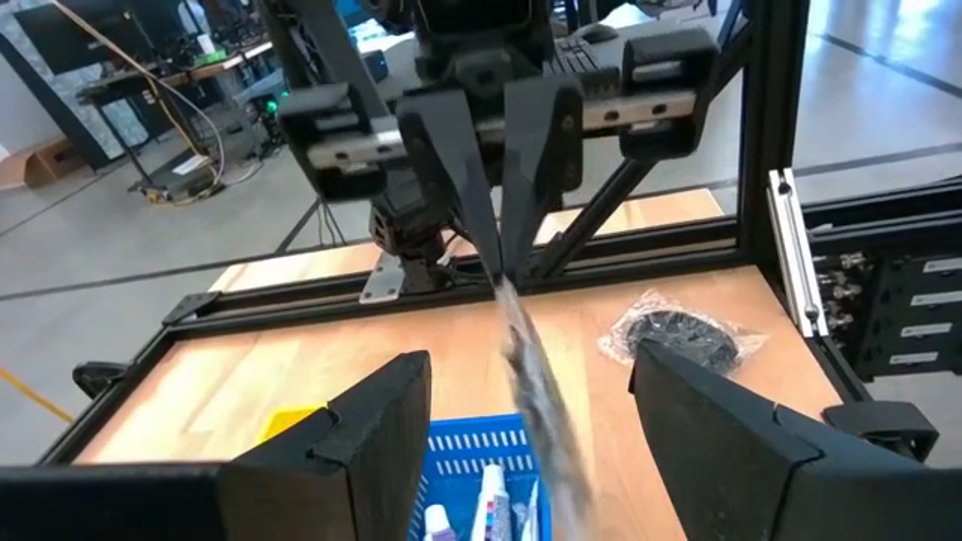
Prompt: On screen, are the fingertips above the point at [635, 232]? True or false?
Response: False.

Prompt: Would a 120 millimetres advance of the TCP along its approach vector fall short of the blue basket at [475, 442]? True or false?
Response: True

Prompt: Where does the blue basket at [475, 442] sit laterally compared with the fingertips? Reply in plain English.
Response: It comes to 18 millimetres left.

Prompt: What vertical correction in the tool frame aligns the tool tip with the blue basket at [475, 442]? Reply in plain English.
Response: 182 millimetres down.

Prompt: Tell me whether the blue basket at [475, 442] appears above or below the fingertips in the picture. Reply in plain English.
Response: The blue basket at [475, 442] appears below the fingertips in the picture.

